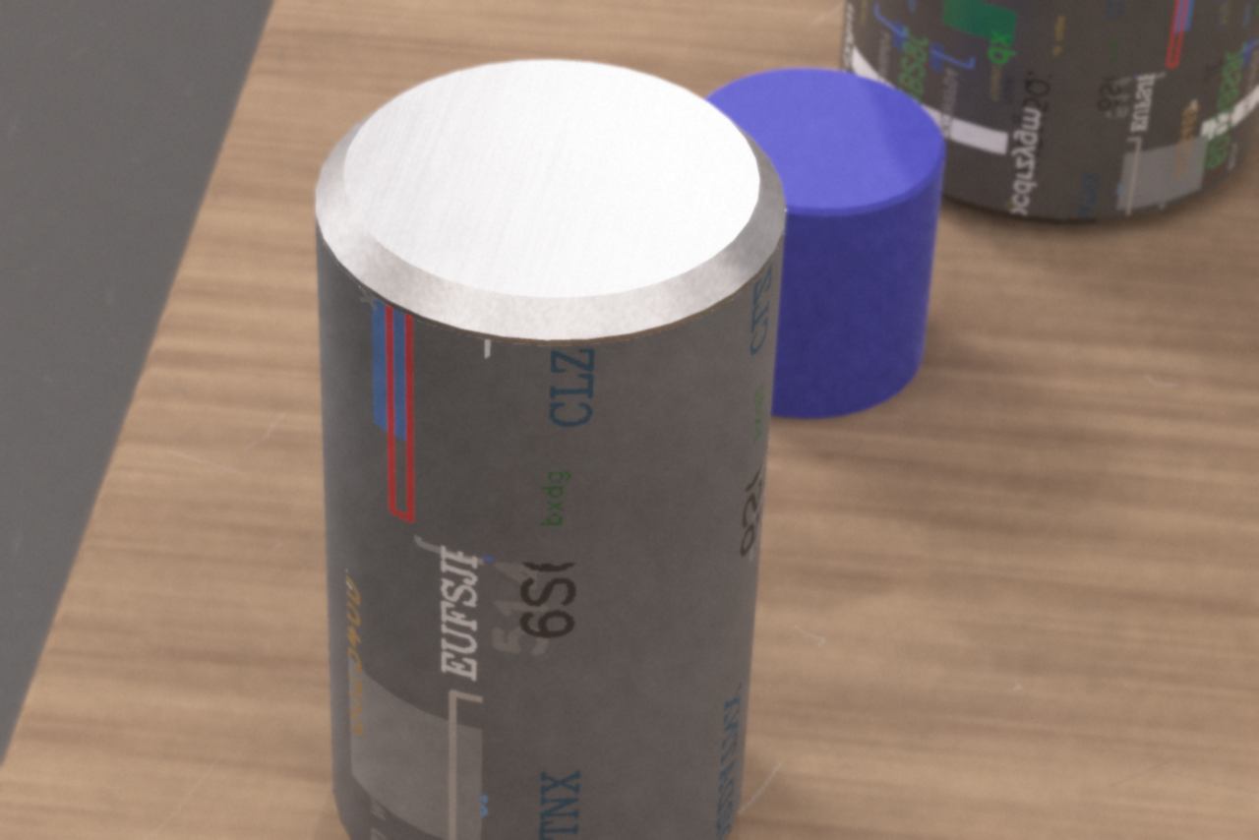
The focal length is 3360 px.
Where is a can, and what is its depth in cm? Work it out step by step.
Pixel: (544, 454)
Opposite edges: (323, 450), (767, 450)
Span in pixels = 767 - 323 = 444 px
Real span ≈ 6.4 cm
Distance from the camera = focal length * real span / span in pixels = 3360 * 6.4 / 444 = 48.4 cm
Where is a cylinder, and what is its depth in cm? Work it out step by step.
Pixel: (846, 232)
Opposite edges: (812, 69), (885, 402)
Span in pixels = sqrt((885 - 812)^2 + (402 - 69)^2) = 341 px
Real span ≈ 6.3 cm
Distance from the camera = focal length * real span / span in pixels = 3360 * 6.3 / 341 = 62.1 cm
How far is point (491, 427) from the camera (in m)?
0.46
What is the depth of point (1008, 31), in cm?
64.3
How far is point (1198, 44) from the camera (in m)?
0.65
